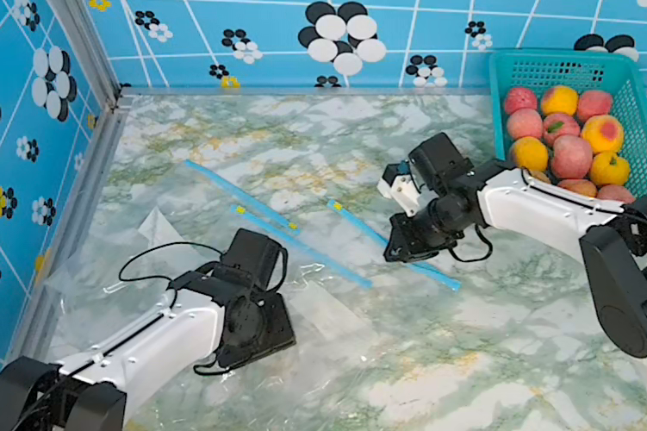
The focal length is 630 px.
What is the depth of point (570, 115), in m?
1.138
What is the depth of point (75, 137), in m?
1.166
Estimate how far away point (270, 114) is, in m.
1.195
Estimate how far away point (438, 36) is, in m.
1.190
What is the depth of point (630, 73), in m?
1.121
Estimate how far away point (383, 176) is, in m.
0.962
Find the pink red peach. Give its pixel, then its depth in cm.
(572, 155), 104.8 cm
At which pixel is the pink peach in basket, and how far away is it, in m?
(521, 123), 1.106 m
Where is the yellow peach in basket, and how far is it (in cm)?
(562, 99), 114.2 cm
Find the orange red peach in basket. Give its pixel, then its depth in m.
(603, 133), 1.081 m
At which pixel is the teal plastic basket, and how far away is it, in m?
(646, 149), 1.022 m
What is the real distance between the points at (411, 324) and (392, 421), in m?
0.138
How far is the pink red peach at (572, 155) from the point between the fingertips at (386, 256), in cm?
35.1
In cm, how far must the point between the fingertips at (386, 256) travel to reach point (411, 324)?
11.2
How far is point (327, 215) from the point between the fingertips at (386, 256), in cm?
12.9
